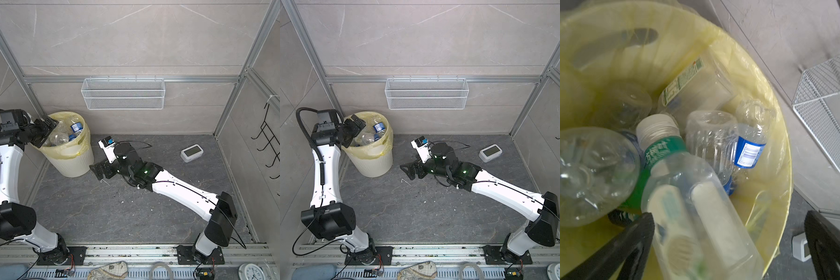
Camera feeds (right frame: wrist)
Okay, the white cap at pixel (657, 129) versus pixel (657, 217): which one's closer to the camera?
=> pixel (657, 217)
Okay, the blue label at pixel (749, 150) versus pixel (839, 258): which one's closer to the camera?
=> pixel (839, 258)
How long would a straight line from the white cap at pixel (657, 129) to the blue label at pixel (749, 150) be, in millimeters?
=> about 117mm
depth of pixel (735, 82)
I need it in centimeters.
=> about 23.1cm
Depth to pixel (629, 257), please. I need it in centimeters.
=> about 9.1cm
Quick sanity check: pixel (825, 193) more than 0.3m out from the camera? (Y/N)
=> Y
